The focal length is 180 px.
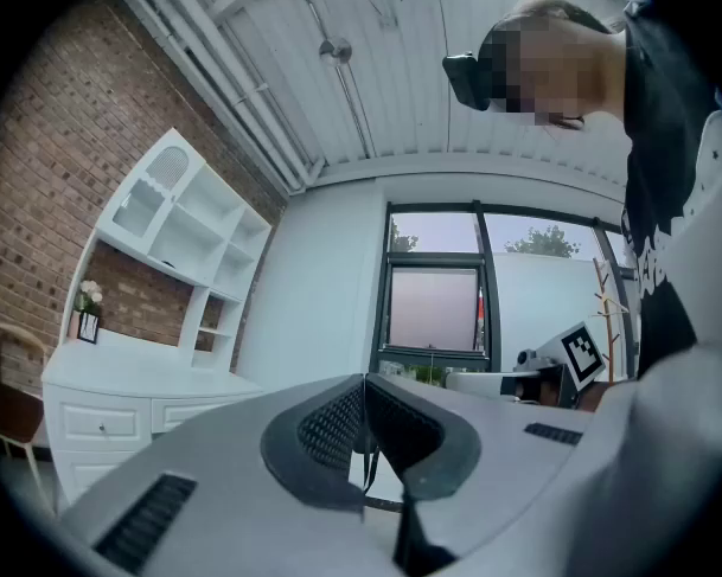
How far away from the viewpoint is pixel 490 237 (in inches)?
54.39

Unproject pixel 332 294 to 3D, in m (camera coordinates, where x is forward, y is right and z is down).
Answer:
(1.320, -0.214, 0.044)

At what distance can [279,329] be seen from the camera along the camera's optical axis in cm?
134.5

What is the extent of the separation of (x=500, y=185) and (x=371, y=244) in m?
1.389

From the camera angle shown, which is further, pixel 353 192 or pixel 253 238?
pixel 353 192

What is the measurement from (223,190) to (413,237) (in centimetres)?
158.5

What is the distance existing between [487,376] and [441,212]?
1.863 metres

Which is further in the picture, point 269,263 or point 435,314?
point 269,263

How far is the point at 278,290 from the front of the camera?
58.51 inches

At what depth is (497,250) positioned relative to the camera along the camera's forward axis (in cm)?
132.4

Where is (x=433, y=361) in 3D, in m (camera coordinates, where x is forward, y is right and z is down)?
(1.185, 0.525, 0.535)

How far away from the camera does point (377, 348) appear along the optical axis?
4.370 feet

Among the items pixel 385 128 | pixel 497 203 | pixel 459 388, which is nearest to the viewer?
pixel 459 388

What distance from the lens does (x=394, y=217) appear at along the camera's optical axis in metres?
1.768

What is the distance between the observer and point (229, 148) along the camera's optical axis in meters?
1.065

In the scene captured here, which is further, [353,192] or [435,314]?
[353,192]

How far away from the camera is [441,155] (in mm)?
1384

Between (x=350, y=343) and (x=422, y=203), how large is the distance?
1.566 meters

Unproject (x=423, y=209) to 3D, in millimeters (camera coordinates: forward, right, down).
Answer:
(1690, 647, -822)

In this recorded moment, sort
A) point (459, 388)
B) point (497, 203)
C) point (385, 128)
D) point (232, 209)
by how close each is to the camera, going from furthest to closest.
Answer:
point (497, 203), point (385, 128), point (232, 209), point (459, 388)

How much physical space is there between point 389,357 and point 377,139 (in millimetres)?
1964

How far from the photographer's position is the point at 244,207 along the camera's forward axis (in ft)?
3.517

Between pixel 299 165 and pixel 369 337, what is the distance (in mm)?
1575
